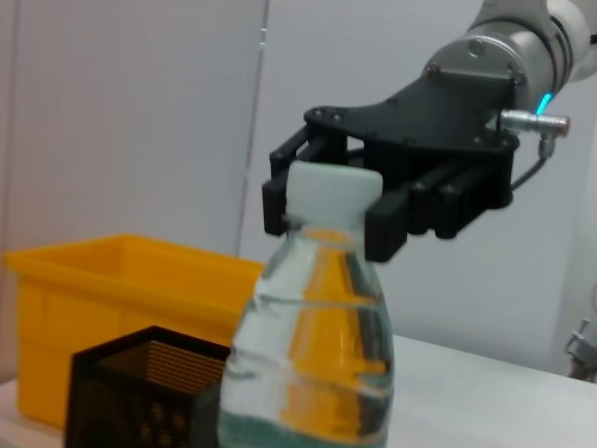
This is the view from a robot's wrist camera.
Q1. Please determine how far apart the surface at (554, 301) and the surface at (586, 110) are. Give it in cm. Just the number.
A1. 21.9

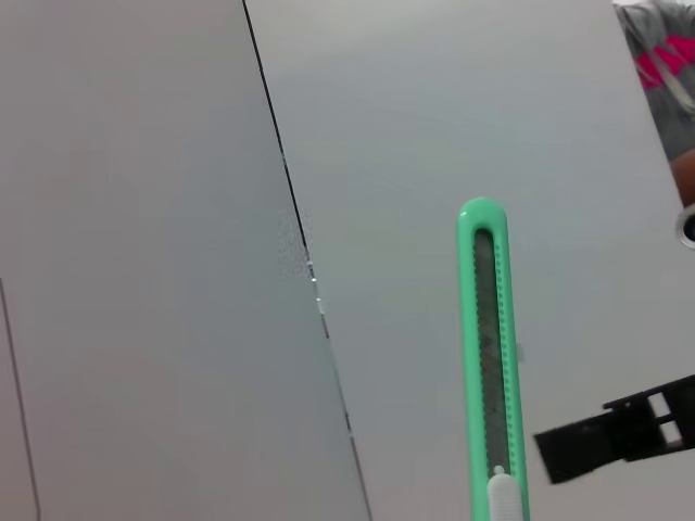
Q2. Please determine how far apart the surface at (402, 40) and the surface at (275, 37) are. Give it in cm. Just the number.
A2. 17.8

